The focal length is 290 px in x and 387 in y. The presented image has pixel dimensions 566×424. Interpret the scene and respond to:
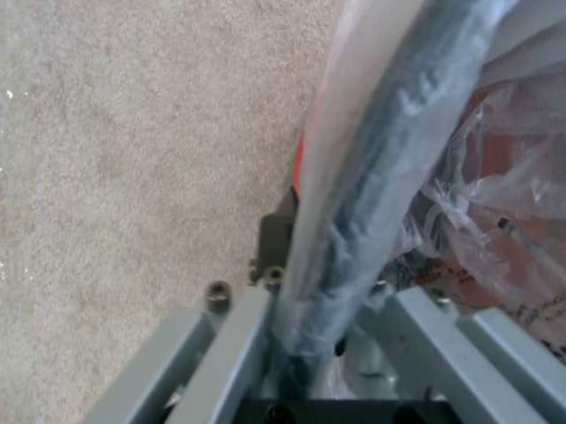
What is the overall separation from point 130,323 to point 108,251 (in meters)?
0.069

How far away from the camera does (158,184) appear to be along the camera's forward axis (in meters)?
0.309

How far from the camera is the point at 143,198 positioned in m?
0.311

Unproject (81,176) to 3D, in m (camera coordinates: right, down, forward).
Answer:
(-0.213, -0.027, 0.303)

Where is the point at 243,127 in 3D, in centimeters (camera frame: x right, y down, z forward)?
(-4.0, -6.7, 30.3)

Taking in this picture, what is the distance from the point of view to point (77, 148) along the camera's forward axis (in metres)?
0.297

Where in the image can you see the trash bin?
(377, 176)

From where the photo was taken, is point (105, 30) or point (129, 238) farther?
point (129, 238)

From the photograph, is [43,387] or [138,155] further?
[43,387]

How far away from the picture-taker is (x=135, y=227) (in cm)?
31.6

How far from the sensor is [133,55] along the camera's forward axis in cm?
28.4

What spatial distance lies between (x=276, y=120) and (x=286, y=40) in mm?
60

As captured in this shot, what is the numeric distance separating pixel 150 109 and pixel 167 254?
120mm

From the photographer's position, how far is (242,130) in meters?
0.304

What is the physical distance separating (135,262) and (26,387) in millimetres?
186

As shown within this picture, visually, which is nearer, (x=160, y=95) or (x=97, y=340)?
(x=160, y=95)

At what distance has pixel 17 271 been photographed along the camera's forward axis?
0.318 metres

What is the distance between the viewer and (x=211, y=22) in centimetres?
28.2
